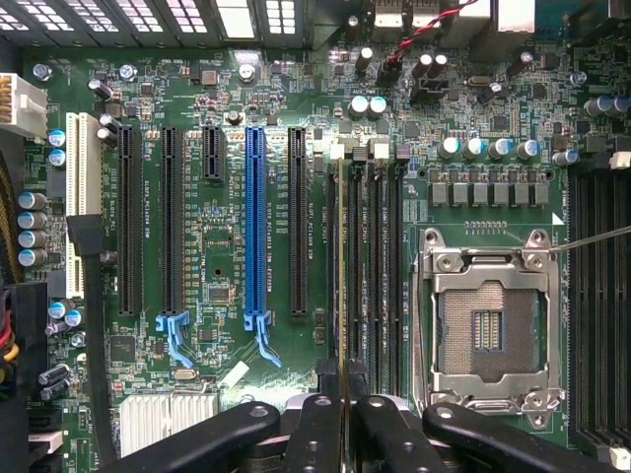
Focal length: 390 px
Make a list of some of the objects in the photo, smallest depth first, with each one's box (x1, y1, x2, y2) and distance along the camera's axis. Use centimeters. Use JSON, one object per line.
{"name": "black flat cable", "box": [67, 215, 117, 465], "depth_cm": 17.3}
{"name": "white power connector", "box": [0, 73, 47, 143], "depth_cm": 17.3}
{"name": "white expansion slot", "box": [66, 112, 102, 299], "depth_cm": 18.0}
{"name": "white power connector", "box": [609, 152, 631, 169], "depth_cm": 18.2}
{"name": "silver heatsink", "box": [119, 394, 219, 457], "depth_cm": 18.4}
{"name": "blue expansion slot", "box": [245, 127, 281, 368], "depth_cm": 18.4}
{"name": "black expansion slot", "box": [116, 125, 144, 315], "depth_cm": 18.9}
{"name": "green motherboard", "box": [25, 41, 627, 473], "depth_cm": 18.9}
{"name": "black expansion slot", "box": [202, 125, 226, 182], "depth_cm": 18.9}
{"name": "black expansion slot", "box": [160, 127, 183, 314], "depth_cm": 19.0}
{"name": "black expansion slot", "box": [288, 127, 309, 316], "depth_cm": 19.2}
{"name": "black expansion slot", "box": [367, 164, 387, 392], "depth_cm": 19.4}
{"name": "black expansion slot", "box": [346, 147, 368, 358], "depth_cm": 19.5}
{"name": "black memory slot", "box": [325, 165, 337, 359], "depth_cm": 19.5}
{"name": "black memory slot", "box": [388, 164, 405, 396], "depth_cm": 19.6}
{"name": "metal CPU socket", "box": [412, 229, 565, 429], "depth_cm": 19.7}

